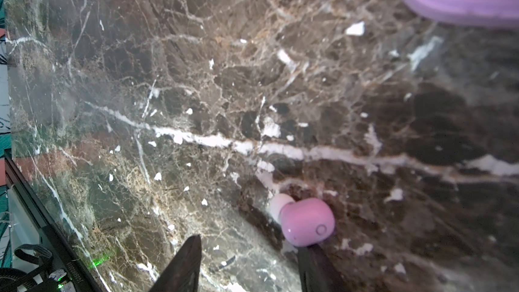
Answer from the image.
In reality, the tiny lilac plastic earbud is 2 centimeters wide.
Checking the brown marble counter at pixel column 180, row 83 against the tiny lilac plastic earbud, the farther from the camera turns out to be the brown marble counter.
